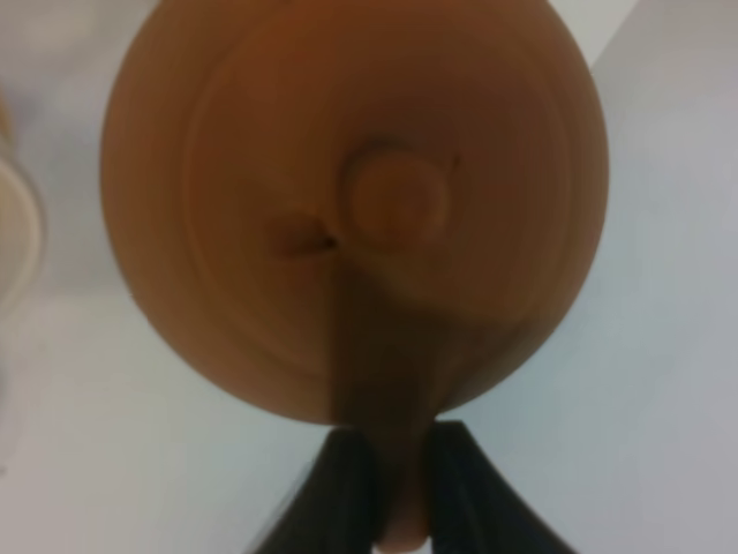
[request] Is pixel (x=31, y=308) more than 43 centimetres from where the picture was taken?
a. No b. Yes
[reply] a
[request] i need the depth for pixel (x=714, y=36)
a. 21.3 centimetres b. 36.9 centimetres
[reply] b
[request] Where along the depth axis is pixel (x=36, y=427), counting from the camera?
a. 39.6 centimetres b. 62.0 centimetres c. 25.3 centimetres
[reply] c
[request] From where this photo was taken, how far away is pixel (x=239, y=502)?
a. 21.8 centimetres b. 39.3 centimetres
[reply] b
